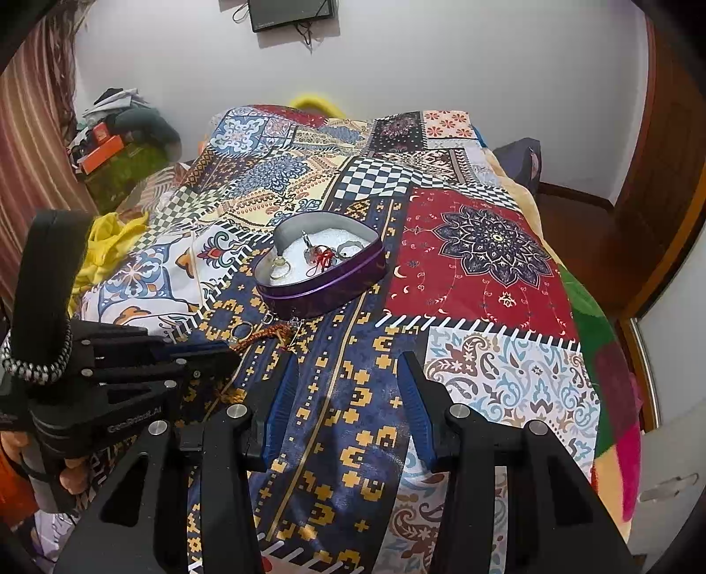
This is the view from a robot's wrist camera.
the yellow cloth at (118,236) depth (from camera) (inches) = 18
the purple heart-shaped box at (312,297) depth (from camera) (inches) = 7
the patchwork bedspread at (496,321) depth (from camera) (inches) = 6
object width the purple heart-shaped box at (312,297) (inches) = 4
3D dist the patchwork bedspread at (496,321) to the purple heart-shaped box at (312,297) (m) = 0.13
